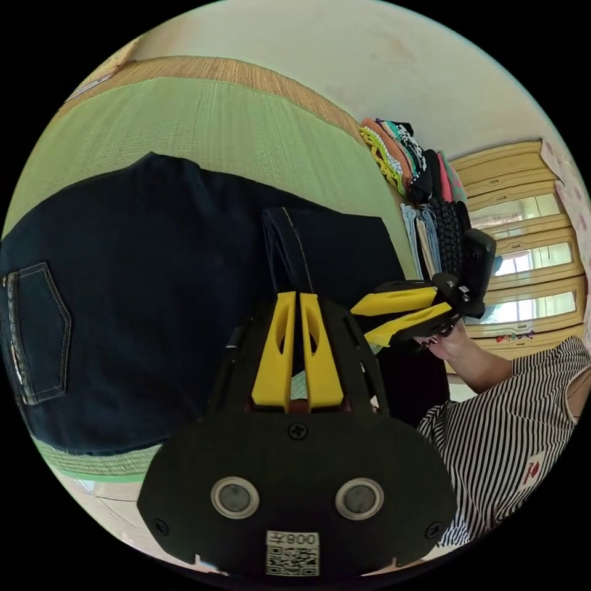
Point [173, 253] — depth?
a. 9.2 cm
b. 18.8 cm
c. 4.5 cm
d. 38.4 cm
b
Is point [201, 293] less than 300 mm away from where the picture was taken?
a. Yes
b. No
a
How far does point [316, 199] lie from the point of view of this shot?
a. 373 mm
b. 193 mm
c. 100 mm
a
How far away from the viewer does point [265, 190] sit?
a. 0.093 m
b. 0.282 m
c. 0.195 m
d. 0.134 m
b
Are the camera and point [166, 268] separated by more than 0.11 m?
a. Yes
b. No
a
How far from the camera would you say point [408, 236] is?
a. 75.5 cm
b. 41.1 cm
a
